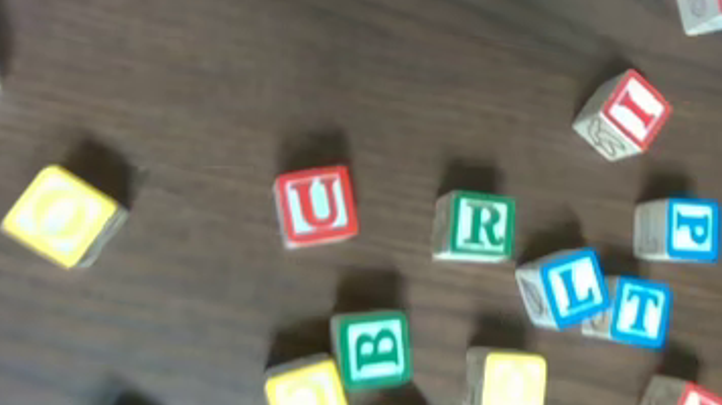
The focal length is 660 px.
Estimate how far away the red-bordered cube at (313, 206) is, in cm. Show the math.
Physical size ≈ 3.1 cm
Opposite edges: (279, 212), (353, 200)
Apparent size = √((353 − 279)² + (212 − 200)²) = 75 px
Depth = focal length × physical size / apparent size = 660 × 3.1 / 75 = 27.3 cm
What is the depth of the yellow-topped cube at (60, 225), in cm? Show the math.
Physical size ≈ 3.1 cm
Opposite edges: (41, 254), (87, 185)
Apparent size = √((87 − 41)² + (254 − 185)²) = 83 px
Depth = focal length × physical size / apparent size = 660 × 3.1 / 83 = 24.7 cm
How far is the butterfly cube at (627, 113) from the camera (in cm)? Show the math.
Physical size ≈ 4.0 cm
Opposite edges: (595, 149), (651, 87)
Apparent size = √((651 − 595)² + (149 − 87)²) = 84 px
Depth = focal length × physical size / apparent size = 660 × 4.0 / 84 = 31.4 cm
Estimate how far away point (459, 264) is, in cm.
32.5
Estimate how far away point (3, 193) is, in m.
0.271
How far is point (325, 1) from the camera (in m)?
0.308
